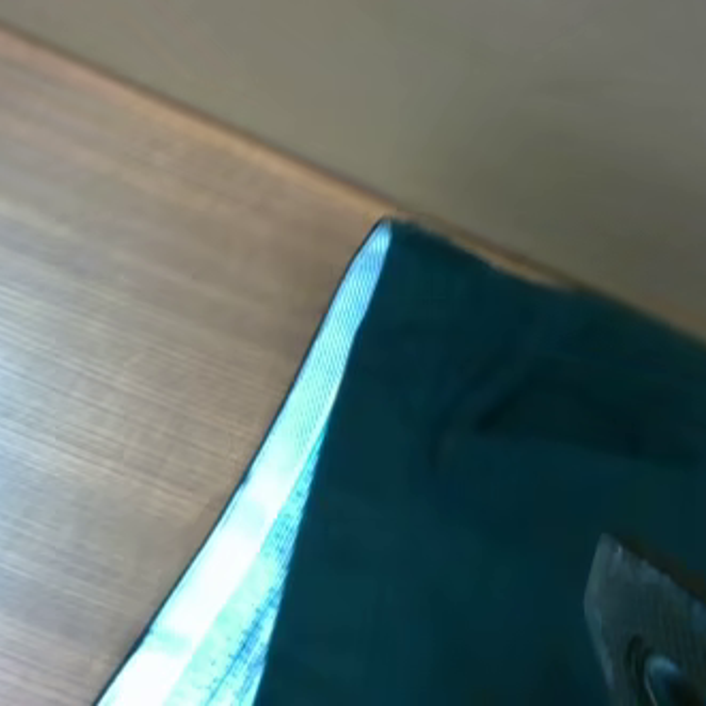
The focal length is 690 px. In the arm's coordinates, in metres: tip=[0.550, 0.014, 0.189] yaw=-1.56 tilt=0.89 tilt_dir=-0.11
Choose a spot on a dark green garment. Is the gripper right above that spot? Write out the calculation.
Dark green garment: at (542, 427)
Spot straight below the gripper: (182, 610)
Error right in the picture ≈ 0.166 m
Error up in the picture ≈ 0.081 m
Picture right, in the arm's axes = (cos(yaw), sin(yaw)) = (cos(-1.56), sin(-1.56)) = (0.011, -1.000)
Picture up, in the arm's axes = (-sin(yaw), cos(yaw)) = (1.000, 0.011)
Move = error right × picture right + error up × picture up = 0.166 × (0.011, -1.000) + 0.081 × (1.000, 0.011) = (0.083, -0.165) m
Target = tip + move = (0.550, 0.014) + (0.083, -0.165) = (0.633, -0.151) m
Length of the move = √(0.083² + (-0.165)²) = 0.185 m
Lined up (within 0.02 m)? 0.185 ≥ 0.02, so no
